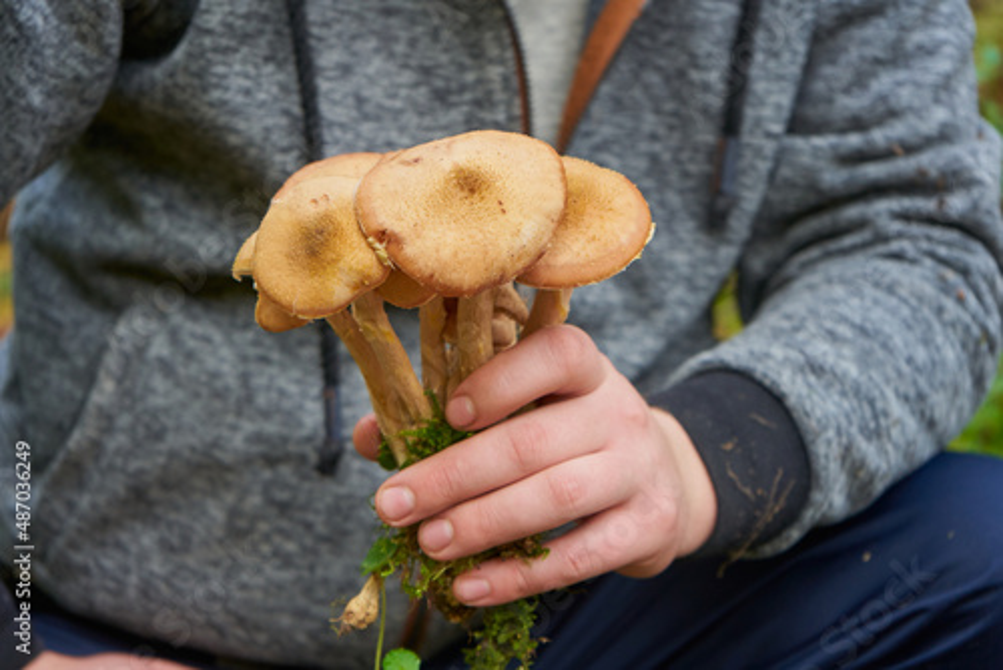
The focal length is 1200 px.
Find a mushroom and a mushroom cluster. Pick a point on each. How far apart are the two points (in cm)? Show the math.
Mushroom: at (327, 285), depth: about 35.8 cm
Mushroom cluster: at (438, 255), depth: about 34.7 cm
Difference across the image: about 3.4 cm
Depth difference = 35.8 - 34.7 = 1.1 cm
Straight-line distance = sqrt(difference across the image^2 + depth difference^2) = sqrt(3.4^2 + 1.1^2) = 3.6 cm
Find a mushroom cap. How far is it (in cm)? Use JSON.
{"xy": [464, 209], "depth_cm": 35.3}
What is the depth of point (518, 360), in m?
0.397
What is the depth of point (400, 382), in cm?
41.1
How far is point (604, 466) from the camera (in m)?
0.413
